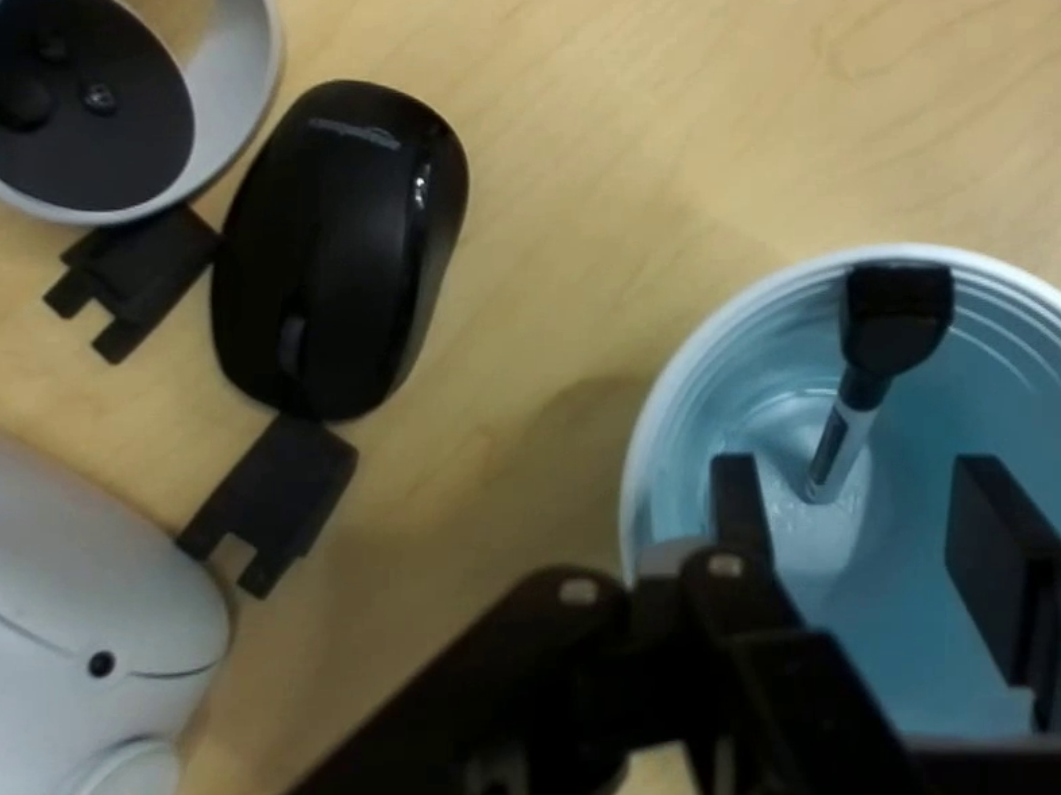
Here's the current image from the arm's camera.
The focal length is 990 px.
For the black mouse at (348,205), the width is 5.9 centimetres.
